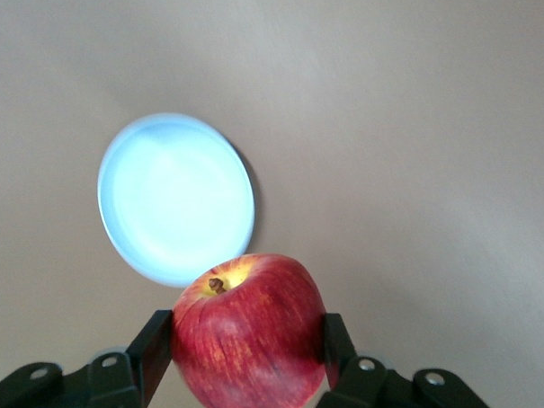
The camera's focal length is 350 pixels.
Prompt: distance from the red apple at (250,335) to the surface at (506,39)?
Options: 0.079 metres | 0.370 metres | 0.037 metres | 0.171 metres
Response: 0.370 metres

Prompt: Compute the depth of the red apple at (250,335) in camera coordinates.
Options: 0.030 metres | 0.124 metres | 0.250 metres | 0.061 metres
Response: 0.124 metres

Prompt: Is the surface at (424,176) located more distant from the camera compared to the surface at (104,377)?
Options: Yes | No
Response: Yes

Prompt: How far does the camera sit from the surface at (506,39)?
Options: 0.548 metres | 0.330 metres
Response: 0.330 metres

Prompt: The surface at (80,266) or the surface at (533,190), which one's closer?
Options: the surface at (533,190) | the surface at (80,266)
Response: the surface at (533,190)

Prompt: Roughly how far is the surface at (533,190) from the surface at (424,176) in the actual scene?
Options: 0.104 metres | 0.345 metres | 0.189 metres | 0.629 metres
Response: 0.104 metres

